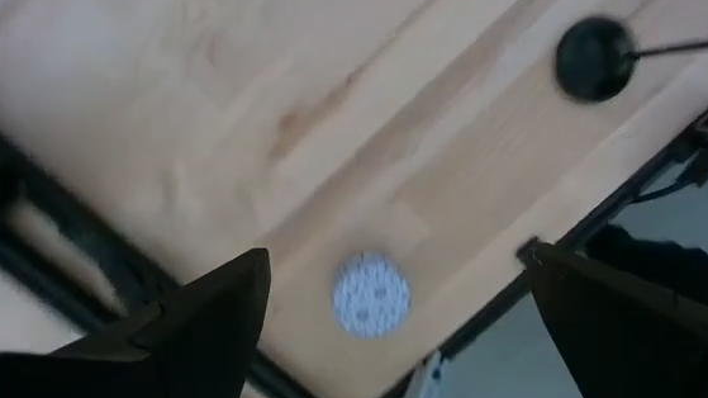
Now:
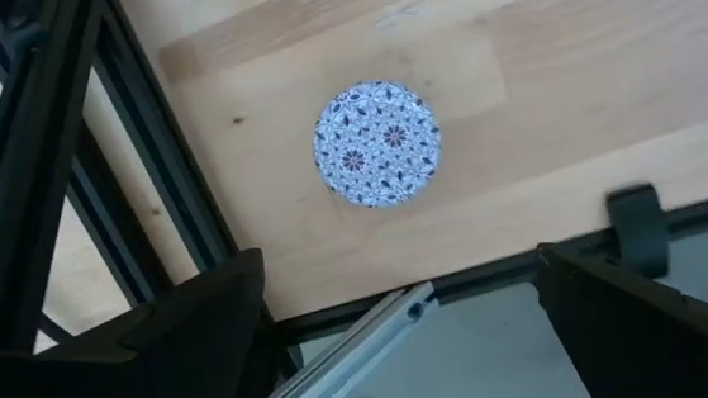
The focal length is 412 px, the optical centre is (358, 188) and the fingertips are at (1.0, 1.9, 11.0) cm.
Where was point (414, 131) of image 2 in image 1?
[390, 285]
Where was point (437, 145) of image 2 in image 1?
[406, 285]
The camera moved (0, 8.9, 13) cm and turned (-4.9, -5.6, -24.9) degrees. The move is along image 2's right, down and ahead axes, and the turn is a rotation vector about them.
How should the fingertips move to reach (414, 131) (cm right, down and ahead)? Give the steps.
In image 1: (390, 285)
Lens distortion: small
Without the rotation = (390, 285) rotated by (4.9, 5.6, 24.9) degrees = (393, 263)
Parallax in y = 263 - 131 = 132 px
Pixels from centre = 263 - 188 = 75 px
Depth = (focal length × move down - pixels from centre × move ahead) / parallax = (412 × 8.9 - 75 × 13) / 132 = (3666.8 - 975) / 132 = 2691.8 / 132 = 20.4 cm
Right of the camera = (x - centre x) × depth / focal length = (414 - 358) × 20.4 / 412 = 2.8 cm
Down from the camera = (y - centre y) × depth / focal length = (131 - 188) × 20.4 / 412 = -2.8 cm
From the fingertips = (right, down, depth) - fingertips = (2.8, -2.8, 20.4) - (1.0, 1.9, 11.0) = (1.8, -4.7, 9.4) cm
Between the fingers? no
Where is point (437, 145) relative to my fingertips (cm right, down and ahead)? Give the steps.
In image 1: (406, 285)
Lens distortion: small
Without the rotation = (406, 285) rotated by (4.9, 5.6, 24.9) degrees = (407, 270)
Parallax in y = 270 - 145 = 125 px
Pixels from centre = 270 - 188 = 82 px
Depth = (focal length × move down - pixels from centre × move ahead) / parallax = (412 × 8.9 - 82 × 13) / 125 = (3666.8 - 1066) / 125 = 2600.8 / 125 = 20.8 cm
Right of the camera = (x - centre x) × depth / focal length = (437 - 358) × 20.8 / 412 = 4.0 cm
Down from the camera = (y - centre y) × depth / focal length = (145 - 188) × 20.8 / 412 = -2.2 cm
From the fingertips = (right, down, depth) - fingertips = (4.0, -2.2, 20.8) - (1.0, 1.9, 11.0) = (3.0, -4.1, 9.8) cm
Between the fingers? no
